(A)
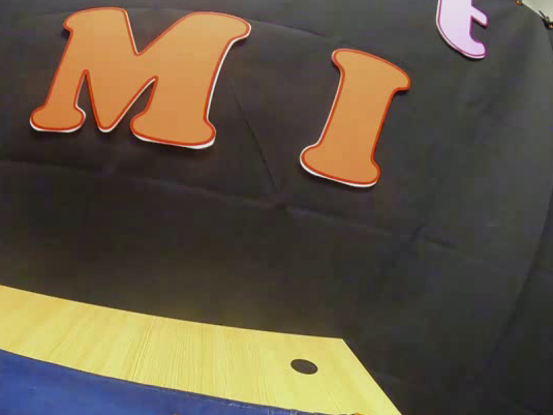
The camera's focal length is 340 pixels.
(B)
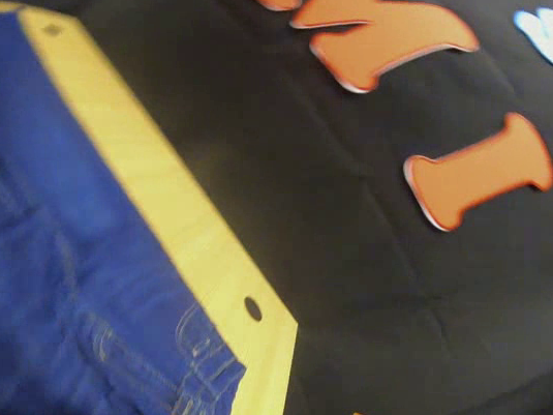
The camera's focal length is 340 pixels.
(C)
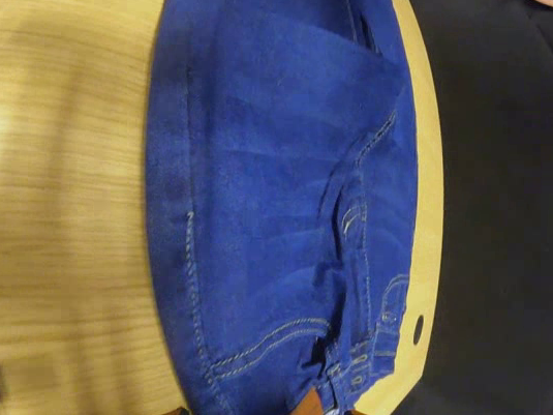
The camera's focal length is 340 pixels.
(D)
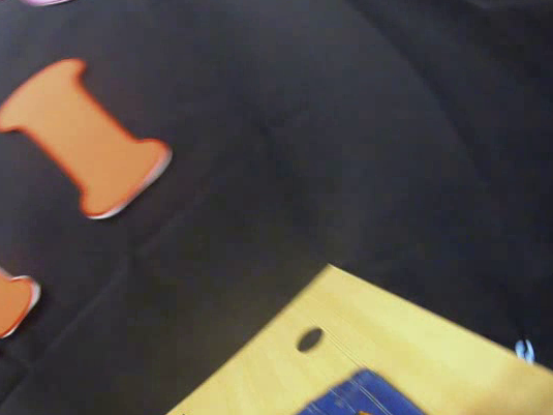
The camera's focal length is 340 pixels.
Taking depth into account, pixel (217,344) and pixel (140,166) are 15.5 in apart.
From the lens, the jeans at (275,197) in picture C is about 6.6 in away.
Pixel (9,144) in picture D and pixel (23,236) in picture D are 6.8 in apart.
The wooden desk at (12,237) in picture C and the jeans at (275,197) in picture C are 4.8 in apart.
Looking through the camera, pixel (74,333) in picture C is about 3.6 in away.
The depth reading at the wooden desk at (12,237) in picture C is 3.2 in.
